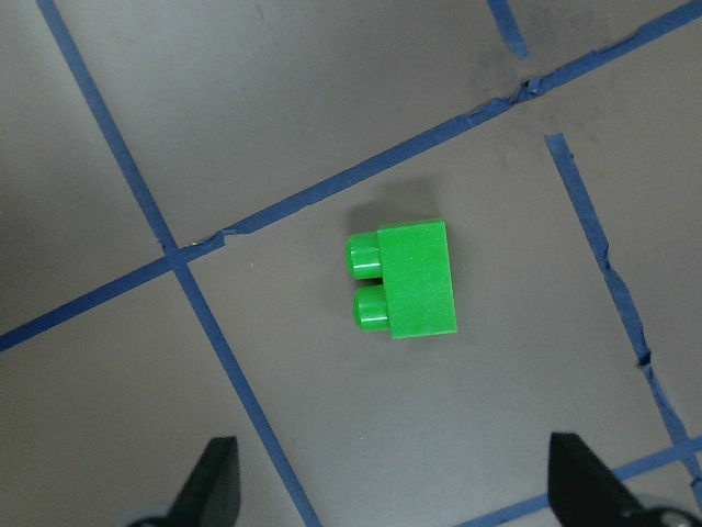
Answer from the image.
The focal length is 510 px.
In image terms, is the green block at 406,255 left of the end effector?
no
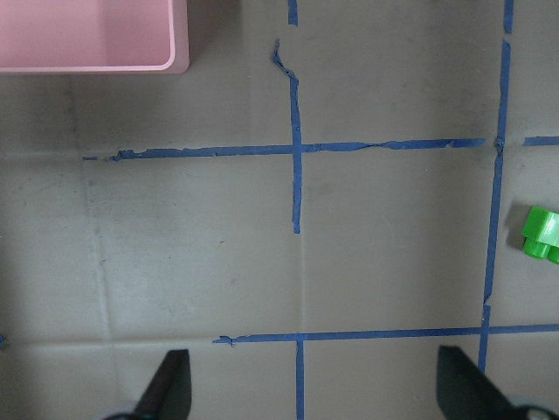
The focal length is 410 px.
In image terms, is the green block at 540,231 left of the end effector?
no
